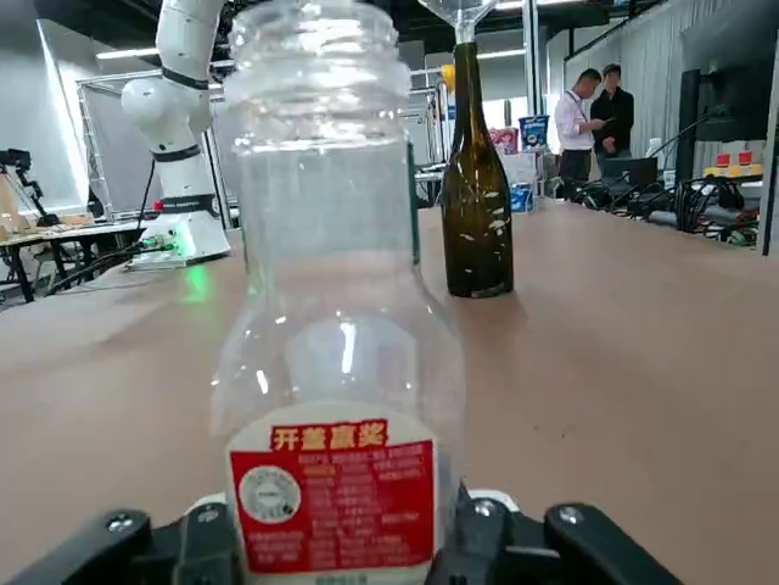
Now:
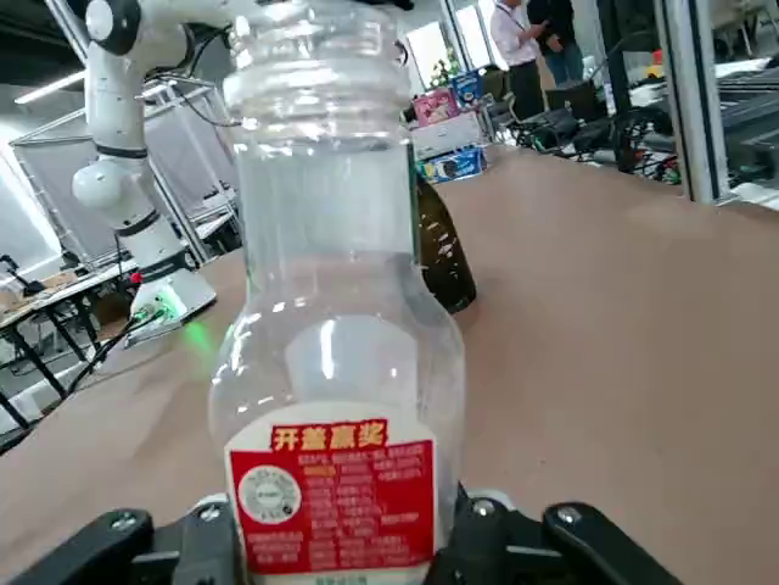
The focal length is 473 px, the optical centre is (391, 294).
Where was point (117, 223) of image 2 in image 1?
[152, 144]
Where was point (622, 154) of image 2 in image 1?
[684, 215]
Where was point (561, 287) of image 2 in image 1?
[611, 296]
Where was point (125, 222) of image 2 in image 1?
[161, 146]
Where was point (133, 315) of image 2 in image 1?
[142, 240]
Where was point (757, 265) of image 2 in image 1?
out of view
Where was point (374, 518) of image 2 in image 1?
moved
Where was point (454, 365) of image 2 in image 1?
moved
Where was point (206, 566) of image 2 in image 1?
on the gripper
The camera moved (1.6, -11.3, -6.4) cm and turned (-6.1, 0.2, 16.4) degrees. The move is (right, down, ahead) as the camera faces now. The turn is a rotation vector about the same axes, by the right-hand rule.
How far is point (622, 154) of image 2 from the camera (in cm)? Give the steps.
In image 1: (684, 215)
Lens distortion: small
Corrected for the turn = (684, 215) rotated by (6.1, -0.2, -16.4) degrees = (649, 80)
Shift in y = 80 − 154 = -74 px
Pixels from centre = 80 − 294 = -214 px
Depth = (focal length × move down − pixels from centre × move ahead) / shift = (473 × (-11.3) − (-214) × (-6.4)) / (-74) = (-5344.9 − 1369.6) / (-74) = -6714.5 / (-74) = 90.7 cm
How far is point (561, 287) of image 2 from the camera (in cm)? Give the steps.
In image 1: (611, 296)
Lens distortion: small
Corrected for the turn = (611, 296) rotated by (6.1, -0.2, -16.4) degrees = (596, 183)
Shift in y = 183 − 287 = -104 px
Pixels from centre = 183 − 294 = -111 px
Depth = (focal length × move down − pixels from centre × move ahead) / shift = (473 × (-11.3) − (-111) × (-6.4)) / (-104) = (-5344.9 − 710.4) / (-104) = -6055.3 / (-104) = 58.2 cm
